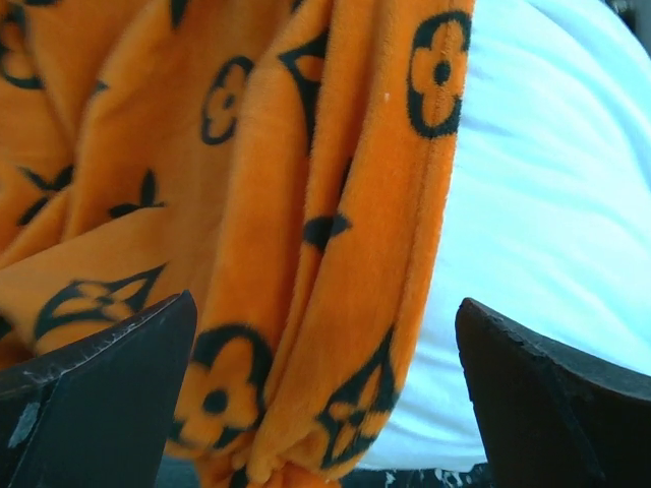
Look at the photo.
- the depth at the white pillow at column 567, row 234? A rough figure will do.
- The white pillow at column 567, row 234 sits about 21 cm away.
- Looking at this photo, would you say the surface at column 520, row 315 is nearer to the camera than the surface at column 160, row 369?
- No
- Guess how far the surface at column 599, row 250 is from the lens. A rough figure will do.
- About 21 cm from the camera.
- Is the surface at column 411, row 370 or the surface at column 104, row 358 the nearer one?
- The surface at column 104, row 358 is closer.
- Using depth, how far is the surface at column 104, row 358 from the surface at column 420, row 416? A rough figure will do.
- That's roughly 16 cm.
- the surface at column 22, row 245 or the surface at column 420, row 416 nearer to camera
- The surface at column 420, row 416 is closer.
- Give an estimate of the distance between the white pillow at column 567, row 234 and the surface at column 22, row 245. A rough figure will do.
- The distance is about 30 cm.
